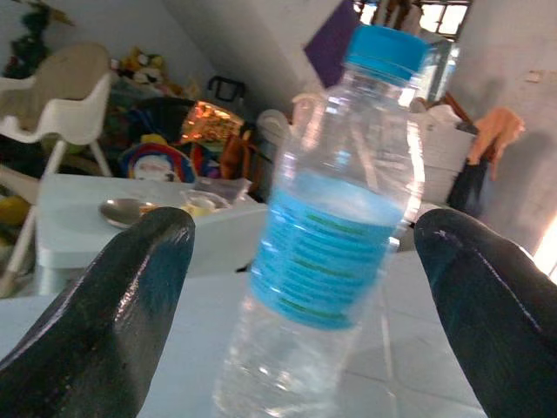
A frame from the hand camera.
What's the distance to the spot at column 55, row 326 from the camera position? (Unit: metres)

about 0.054 metres

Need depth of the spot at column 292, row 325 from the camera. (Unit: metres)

about 0.140 metres

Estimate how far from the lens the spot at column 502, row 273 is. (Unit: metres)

about 0.066 metres

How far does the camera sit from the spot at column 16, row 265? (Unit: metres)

about 1.200 metres

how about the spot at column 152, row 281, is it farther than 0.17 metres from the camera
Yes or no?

no

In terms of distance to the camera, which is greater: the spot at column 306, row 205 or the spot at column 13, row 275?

the spot at column 13, row 275

